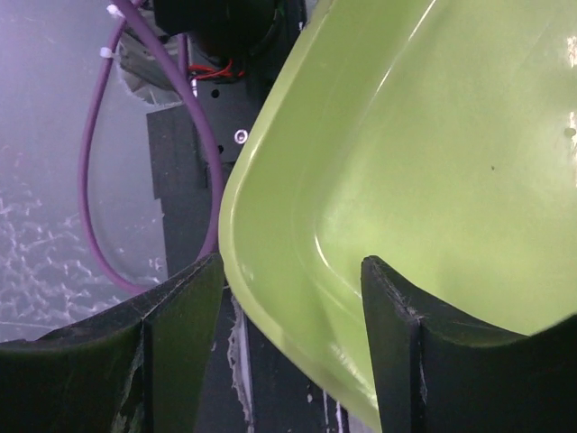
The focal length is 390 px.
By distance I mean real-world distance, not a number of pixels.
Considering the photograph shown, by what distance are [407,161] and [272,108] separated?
0.340ft

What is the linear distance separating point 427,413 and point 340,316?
172mm

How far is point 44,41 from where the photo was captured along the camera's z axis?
1.090 ft

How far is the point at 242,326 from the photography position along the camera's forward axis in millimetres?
271

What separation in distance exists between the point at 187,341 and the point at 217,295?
0.038m

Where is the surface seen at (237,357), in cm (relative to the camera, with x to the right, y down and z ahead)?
(-3.5, 9.7, 27.0)

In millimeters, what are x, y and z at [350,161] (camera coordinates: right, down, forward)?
(41, -36, 259)

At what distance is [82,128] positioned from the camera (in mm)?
317

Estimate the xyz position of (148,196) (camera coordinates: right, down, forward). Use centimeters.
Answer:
(-10.4, -1.5, 29.7)

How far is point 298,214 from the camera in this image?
0.829ft

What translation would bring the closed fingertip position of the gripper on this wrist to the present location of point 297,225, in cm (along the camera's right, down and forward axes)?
(0.4, -1.2, 10.3)

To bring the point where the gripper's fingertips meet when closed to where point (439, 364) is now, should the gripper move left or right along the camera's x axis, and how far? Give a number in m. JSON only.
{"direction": "right", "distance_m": 0.022}

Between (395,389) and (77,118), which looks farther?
(77,118)

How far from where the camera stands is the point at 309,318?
0.207m

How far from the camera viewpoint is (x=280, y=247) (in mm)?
235

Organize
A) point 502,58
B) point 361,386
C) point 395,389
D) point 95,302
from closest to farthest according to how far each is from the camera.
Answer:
1. point 395,389
2. point 361,386
3. point 502,58
4. point 95,302

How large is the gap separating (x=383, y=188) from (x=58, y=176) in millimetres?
258

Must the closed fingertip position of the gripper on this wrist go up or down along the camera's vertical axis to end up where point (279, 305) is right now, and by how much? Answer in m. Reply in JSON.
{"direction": "down", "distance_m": 0.027}

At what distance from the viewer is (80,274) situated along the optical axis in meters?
0.312

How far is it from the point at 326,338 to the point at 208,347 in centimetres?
8.6

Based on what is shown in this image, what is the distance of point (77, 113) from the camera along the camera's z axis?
1.047ft

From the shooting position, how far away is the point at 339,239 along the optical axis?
0.259 meters

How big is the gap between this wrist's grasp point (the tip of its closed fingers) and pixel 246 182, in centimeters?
6.1

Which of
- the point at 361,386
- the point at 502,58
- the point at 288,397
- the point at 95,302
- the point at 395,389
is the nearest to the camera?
the point at 395,389

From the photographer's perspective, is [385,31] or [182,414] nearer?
[182,414]

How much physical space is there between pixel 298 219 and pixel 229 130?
82mm

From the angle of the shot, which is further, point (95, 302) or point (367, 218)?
point (95, 302)
